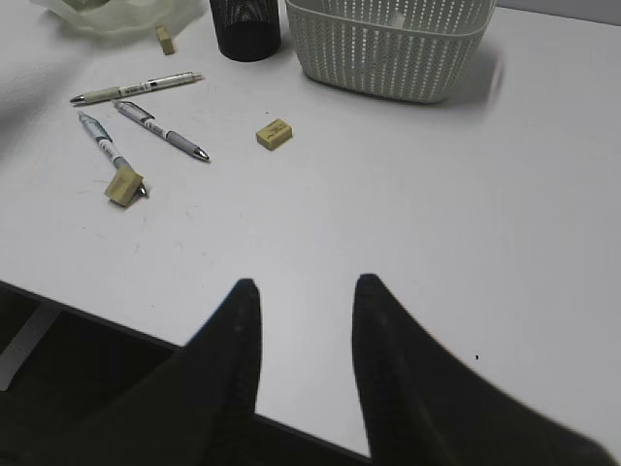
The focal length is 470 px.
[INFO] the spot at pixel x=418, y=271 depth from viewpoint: 38.2 cm
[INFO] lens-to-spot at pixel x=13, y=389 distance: 102.5 cm
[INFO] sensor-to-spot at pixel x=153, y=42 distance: 59.3 cm
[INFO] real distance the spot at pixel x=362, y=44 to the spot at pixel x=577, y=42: 29.1 cm
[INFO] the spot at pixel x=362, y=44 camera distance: 46.3 cm
